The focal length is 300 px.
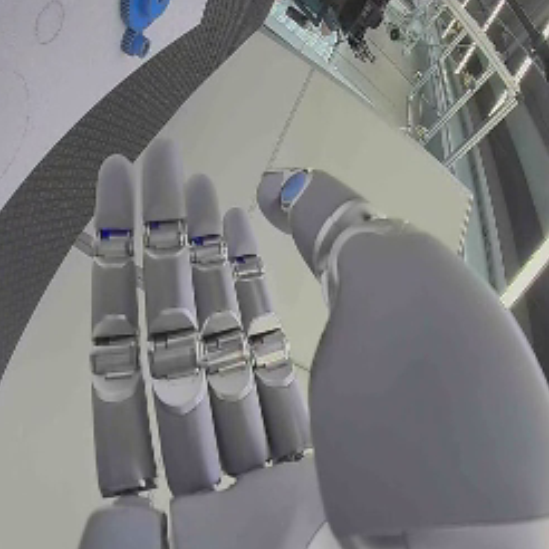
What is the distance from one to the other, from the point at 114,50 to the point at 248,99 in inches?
28.68

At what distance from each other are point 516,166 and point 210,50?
235.6 centimetres

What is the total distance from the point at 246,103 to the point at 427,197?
0.686 metres

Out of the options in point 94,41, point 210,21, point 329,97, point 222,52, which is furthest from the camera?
point 329,97

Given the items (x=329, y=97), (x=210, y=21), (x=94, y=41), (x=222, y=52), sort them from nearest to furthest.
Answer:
(x=94, y=41) < (x=210, y=21) < (x=222, y=52) < (x=329, y=97)

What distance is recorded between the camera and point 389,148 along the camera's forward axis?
951 millimetres

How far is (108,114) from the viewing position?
0.903ft

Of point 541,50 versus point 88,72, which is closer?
point 88,72

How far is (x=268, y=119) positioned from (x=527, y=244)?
1.858 metres

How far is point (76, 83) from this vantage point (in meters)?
0.200

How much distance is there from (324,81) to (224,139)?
36.2 cm

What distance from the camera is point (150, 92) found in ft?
1.127

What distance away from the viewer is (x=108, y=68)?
0.756 ft

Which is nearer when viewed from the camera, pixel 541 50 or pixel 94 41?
pixel 94 41

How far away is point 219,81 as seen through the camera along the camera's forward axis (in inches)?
34.51

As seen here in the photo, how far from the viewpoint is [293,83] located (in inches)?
35.49

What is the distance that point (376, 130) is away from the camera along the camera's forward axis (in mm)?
940

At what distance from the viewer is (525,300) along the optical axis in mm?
1483

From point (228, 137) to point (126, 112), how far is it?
24.83 inches

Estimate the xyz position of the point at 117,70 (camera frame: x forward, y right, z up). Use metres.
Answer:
(0.246, -0.154, 0.153)

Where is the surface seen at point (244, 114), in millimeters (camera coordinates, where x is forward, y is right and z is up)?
(898, -102, 398)

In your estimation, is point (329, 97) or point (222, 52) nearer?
point (222, 52)

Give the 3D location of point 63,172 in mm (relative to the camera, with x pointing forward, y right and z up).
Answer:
(243, -199, 75)
